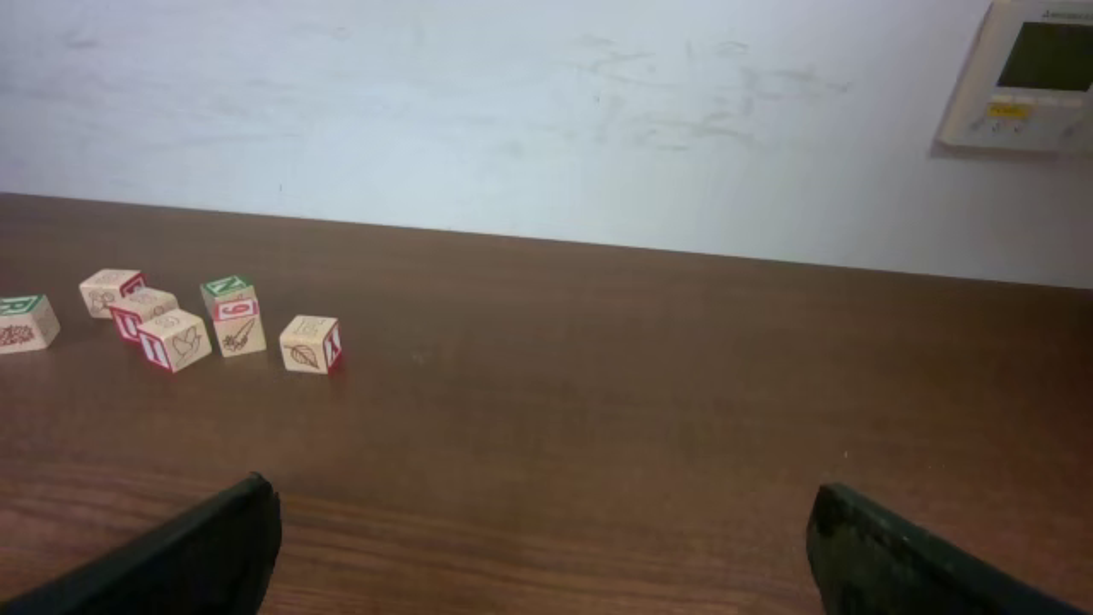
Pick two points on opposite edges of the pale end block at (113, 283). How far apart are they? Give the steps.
True span ≈ 4.2 cm
Edges: (87, 308), (128, 270)
Span in pixels = √((128 - 87)² + (308 - 270)²) = 56 px
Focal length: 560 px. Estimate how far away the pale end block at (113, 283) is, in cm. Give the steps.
Distance from the camera = focal length × true span / span in pixels = 560 × 4.2 / 56 = 42.0 cm
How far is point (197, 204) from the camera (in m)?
0.650
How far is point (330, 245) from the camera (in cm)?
58.7
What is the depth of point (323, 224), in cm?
63.2
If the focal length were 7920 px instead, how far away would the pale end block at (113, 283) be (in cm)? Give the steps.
Distance from the camera = focal length × true span / span in pixels = 7920 × 4.2 / 56 = 594.0 cm
